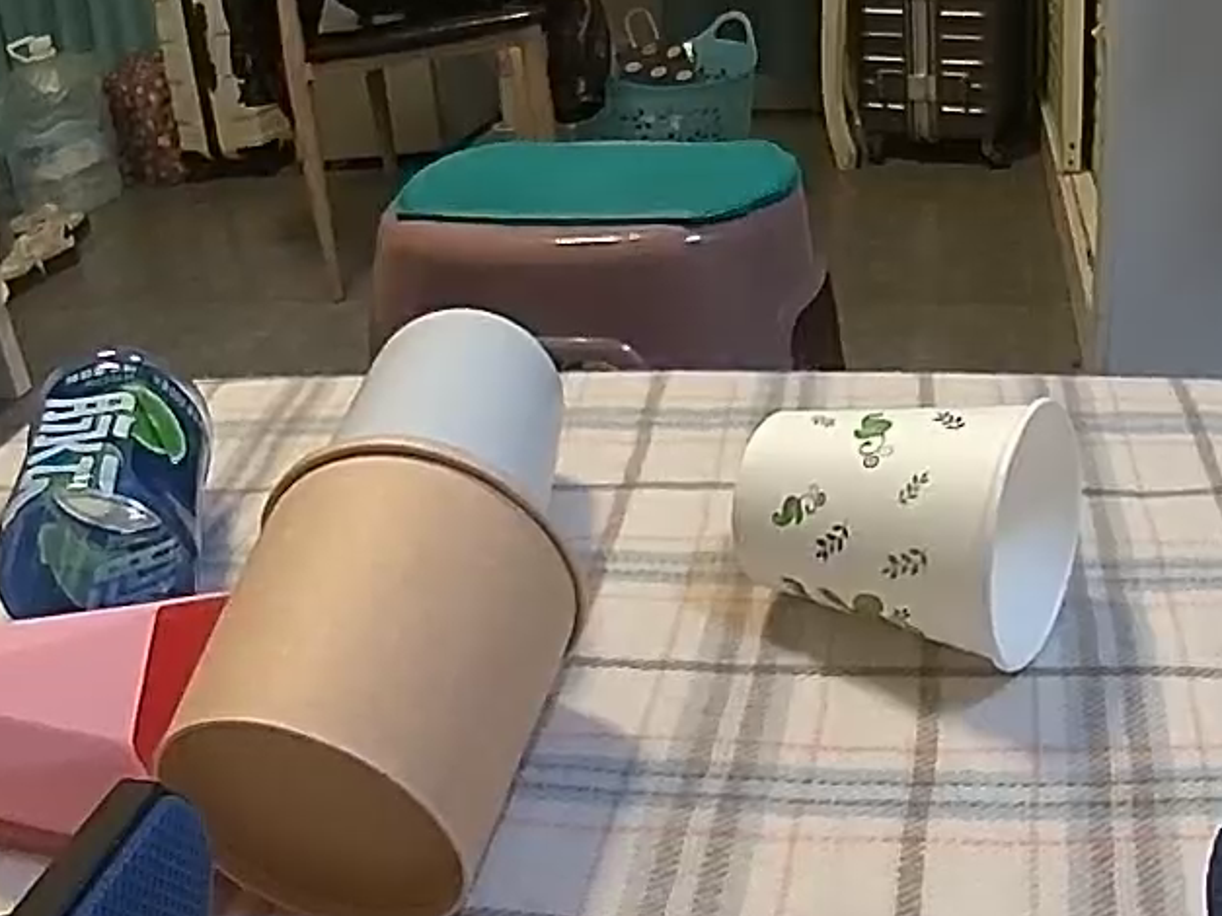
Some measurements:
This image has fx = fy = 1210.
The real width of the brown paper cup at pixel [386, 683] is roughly 0.074 metres.
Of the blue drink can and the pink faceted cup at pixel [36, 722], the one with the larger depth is the blue drink can.
